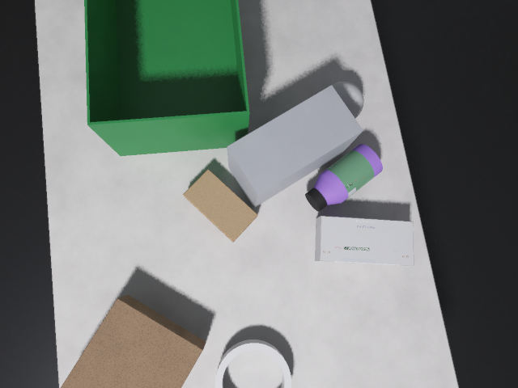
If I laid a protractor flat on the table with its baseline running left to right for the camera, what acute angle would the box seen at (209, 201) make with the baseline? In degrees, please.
43
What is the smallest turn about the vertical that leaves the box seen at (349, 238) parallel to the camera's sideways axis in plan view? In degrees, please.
3
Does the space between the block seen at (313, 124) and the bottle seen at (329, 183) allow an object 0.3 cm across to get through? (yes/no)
Yes
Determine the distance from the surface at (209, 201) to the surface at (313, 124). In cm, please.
16.6
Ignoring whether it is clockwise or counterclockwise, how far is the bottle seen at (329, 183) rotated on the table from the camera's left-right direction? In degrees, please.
38
